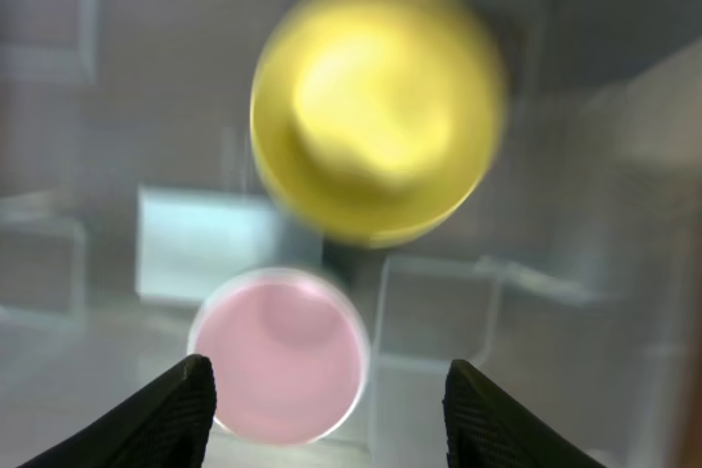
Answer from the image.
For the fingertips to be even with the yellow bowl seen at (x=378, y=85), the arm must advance 18.2 cm.
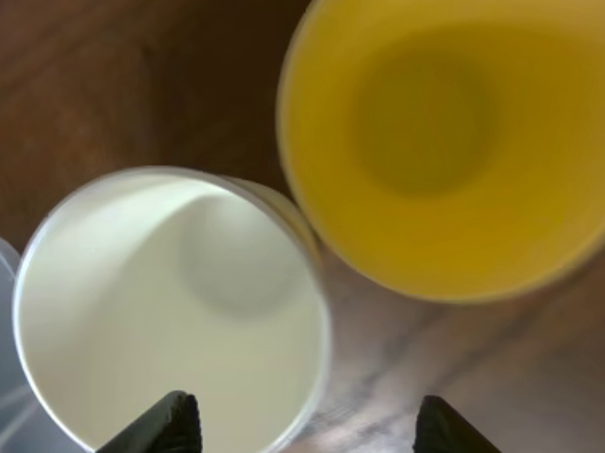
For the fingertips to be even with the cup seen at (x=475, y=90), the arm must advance 11.3 cm.
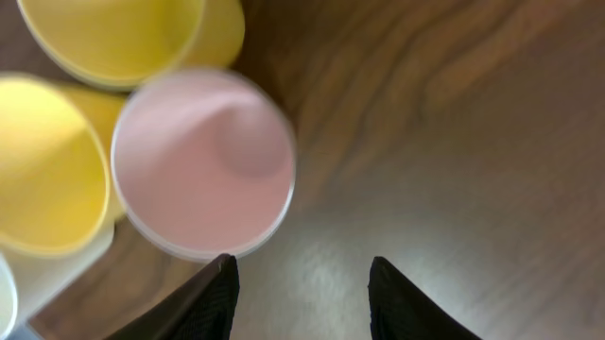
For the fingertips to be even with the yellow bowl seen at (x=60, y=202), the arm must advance 5.6 cm.
